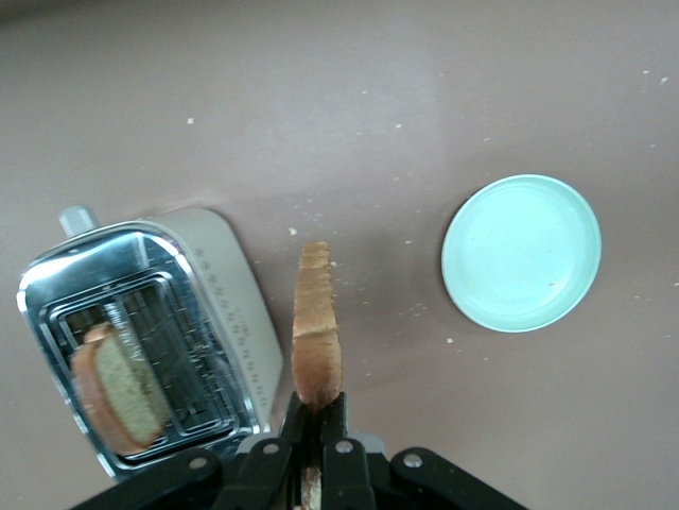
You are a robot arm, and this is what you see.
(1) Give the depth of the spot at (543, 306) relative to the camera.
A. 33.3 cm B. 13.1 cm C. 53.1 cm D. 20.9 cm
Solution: C. 53.1 cm
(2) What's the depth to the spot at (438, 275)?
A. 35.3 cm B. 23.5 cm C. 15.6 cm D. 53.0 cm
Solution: D. 53.0 cm
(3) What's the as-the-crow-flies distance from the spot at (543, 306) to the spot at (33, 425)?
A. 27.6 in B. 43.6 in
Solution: A. 27.6 in
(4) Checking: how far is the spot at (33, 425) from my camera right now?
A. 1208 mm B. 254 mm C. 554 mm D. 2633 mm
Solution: C. 554 mm
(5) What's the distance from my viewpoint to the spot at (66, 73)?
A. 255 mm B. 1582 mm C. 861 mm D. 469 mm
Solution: D. 469 mm
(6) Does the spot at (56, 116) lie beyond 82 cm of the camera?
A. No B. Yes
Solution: A. No
